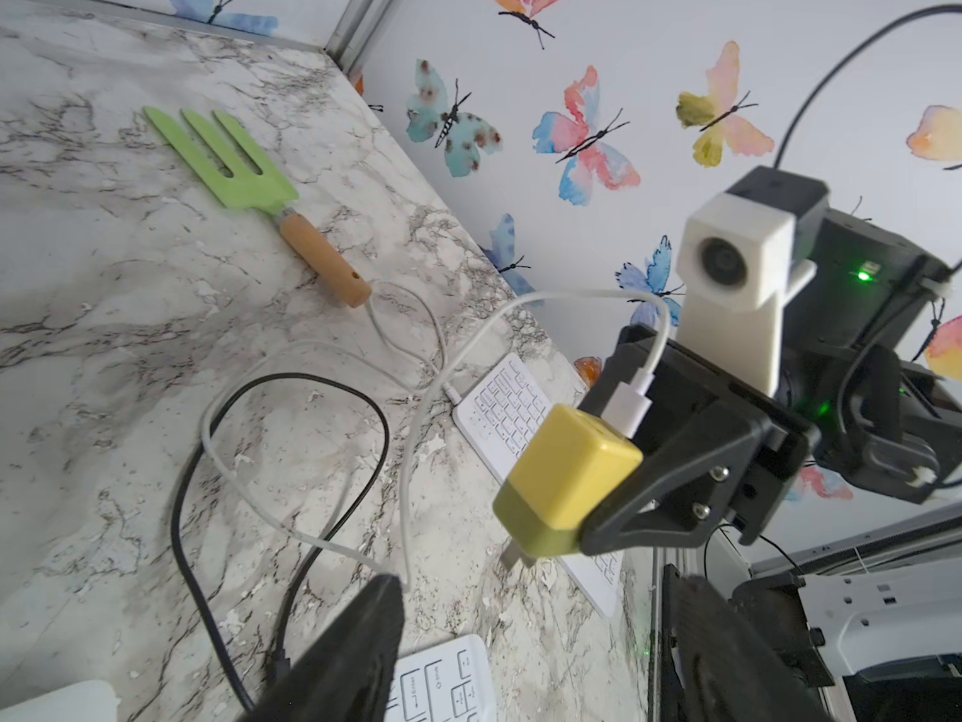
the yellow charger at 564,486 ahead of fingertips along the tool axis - 4.1 cm.
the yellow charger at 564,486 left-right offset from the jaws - Right 0.9 cm.
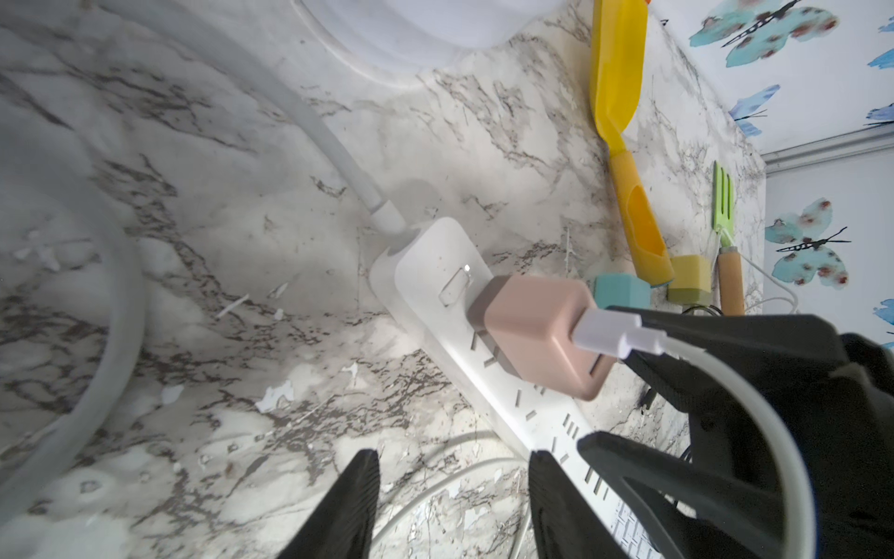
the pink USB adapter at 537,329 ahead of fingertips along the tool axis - 2.8 cm.
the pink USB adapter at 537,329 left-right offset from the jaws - Right 3.0 cm.
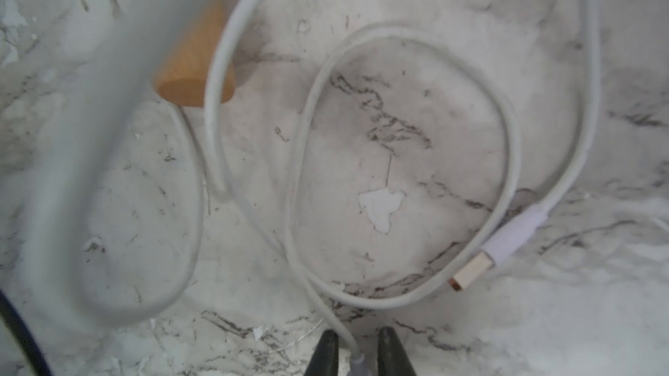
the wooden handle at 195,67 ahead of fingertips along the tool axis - 1.4 cm.
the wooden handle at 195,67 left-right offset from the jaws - Left 4.4 cm.
